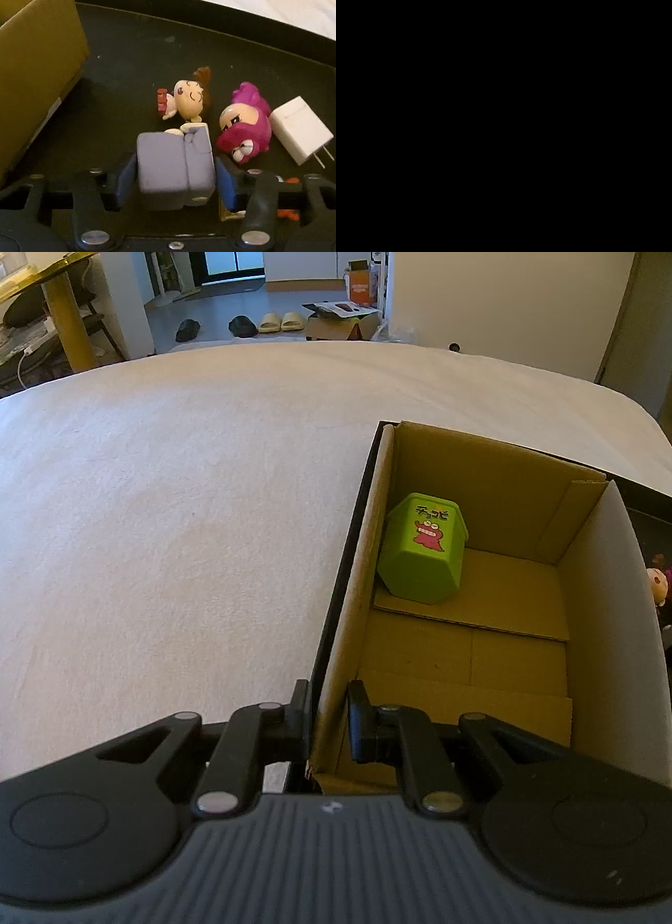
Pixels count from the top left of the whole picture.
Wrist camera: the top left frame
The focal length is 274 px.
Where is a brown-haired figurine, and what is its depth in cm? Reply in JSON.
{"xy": [187, 97], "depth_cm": 19.7}
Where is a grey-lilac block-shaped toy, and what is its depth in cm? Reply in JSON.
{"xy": [174, 168], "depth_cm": 12.8}
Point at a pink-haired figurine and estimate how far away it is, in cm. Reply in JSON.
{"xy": [243, 128], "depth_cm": 17.7}
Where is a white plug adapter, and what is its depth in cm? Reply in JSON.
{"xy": [300, 128], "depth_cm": 19.4}
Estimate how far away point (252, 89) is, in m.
0.211
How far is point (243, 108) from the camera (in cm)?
18.8
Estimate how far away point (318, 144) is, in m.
0.185
